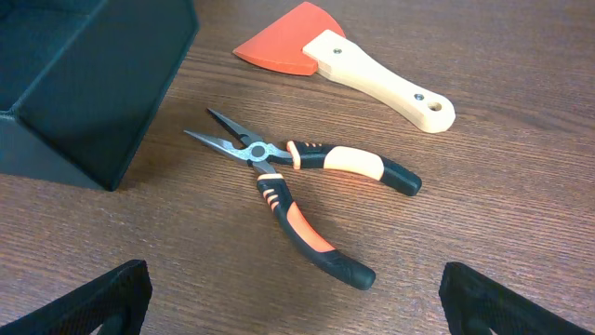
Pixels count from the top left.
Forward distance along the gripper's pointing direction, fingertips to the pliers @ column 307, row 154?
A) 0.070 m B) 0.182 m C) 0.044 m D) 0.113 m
D
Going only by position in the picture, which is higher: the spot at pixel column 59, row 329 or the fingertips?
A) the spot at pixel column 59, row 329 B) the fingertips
B
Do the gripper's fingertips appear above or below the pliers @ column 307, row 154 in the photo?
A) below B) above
A
